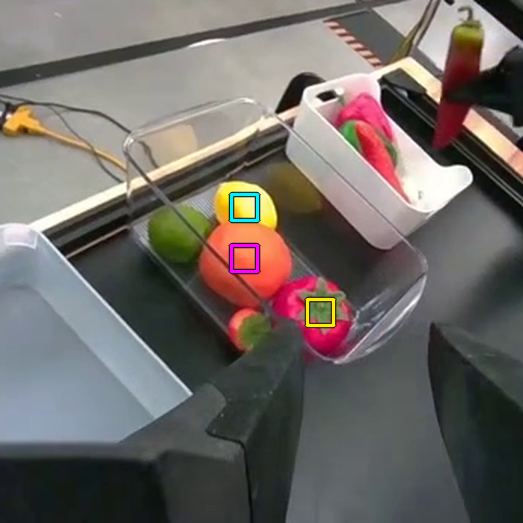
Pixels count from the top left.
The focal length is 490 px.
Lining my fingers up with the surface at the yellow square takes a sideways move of 14 millimetres to the left.
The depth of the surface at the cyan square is 452 millimetres.
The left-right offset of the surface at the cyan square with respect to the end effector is 84 millimetres to the left.
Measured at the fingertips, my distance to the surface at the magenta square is 292 millimetres.
